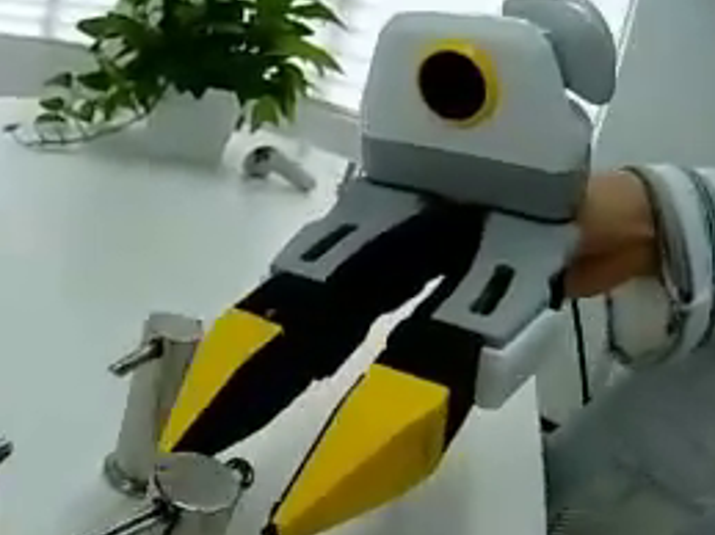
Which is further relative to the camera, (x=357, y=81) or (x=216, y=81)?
(x=357, y=81)

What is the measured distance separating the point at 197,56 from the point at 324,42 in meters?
1.864

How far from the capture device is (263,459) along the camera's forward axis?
239 mm

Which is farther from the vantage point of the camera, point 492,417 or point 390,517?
point 492,417

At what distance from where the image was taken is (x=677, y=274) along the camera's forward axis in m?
0.242

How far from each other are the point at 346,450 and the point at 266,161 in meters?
0.900

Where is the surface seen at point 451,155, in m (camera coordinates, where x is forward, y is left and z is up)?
(0.191, -0.032, 0.037)

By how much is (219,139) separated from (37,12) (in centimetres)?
301.5

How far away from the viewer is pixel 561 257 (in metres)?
0.178

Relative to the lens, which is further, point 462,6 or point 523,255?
point 462,6

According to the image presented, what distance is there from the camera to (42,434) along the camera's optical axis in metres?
0.195

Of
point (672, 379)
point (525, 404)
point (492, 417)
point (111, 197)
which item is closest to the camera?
point (672, 379)

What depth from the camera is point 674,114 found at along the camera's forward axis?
219.6cm

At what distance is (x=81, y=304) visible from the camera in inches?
12.25

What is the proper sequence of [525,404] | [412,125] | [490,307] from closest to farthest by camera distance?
[490,307], [412,125], [525,404]

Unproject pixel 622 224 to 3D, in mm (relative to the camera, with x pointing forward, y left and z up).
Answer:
(232, -113, 22)

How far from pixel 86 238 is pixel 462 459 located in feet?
1.038

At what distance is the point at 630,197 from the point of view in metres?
0.238

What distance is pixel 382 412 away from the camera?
131mm

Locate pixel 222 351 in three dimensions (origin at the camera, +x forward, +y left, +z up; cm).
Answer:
(14.8, 3.5, -2.2)

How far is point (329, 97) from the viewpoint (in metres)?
2.580

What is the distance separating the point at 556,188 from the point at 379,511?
14.9cm

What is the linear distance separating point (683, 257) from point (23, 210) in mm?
469
